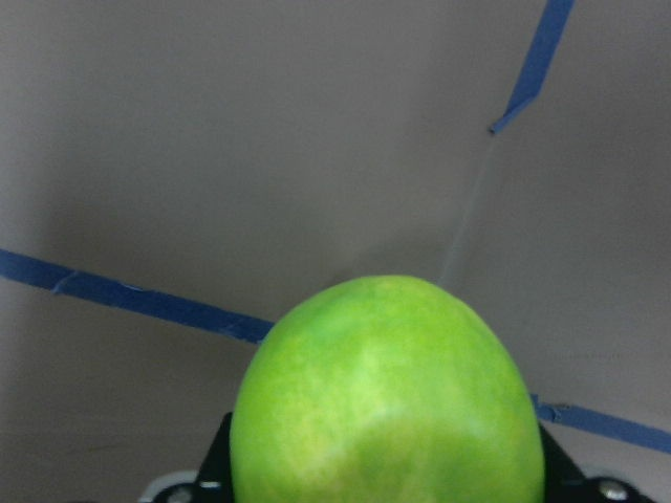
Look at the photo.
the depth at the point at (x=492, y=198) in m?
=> 0.19 meters, roughly.
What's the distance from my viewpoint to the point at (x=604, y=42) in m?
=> Estimated at 0.18 meters.
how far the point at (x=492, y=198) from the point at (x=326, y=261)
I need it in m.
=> 0.07 meters
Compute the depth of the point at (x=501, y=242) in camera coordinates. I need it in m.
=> 0.19 meters or so.
